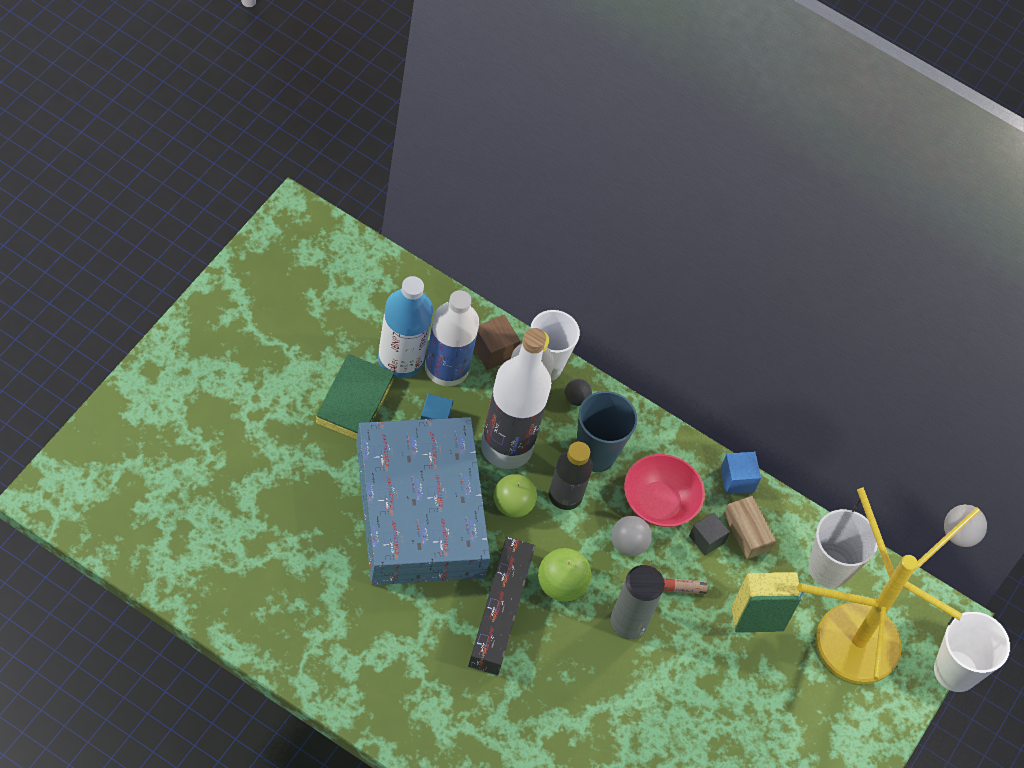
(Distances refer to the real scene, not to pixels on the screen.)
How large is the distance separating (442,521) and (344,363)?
0.995 ft

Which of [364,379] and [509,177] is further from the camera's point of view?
[509,177]

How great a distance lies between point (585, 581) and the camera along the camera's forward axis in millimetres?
3146

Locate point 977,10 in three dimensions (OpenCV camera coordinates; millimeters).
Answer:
(949, -761, 4673)

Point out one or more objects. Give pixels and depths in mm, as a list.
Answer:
- can (637, 601): 3064 mm
- sponge (354, 396): 3279 mm

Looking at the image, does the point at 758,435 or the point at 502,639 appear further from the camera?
the point at 758,435

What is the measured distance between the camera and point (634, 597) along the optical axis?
10.036 feet

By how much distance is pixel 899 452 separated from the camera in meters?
3.730

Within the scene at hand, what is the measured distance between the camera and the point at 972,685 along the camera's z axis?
3.075 metres

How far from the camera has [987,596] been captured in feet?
12.763

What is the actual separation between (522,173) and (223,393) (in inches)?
28.97

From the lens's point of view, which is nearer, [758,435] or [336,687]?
[336,687]

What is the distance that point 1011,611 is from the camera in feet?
13.071

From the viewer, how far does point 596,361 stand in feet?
13.285

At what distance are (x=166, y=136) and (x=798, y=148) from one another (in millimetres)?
1419

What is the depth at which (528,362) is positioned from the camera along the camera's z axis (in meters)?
3.068

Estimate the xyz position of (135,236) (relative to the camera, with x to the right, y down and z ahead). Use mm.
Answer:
(-680, -267, 4143)
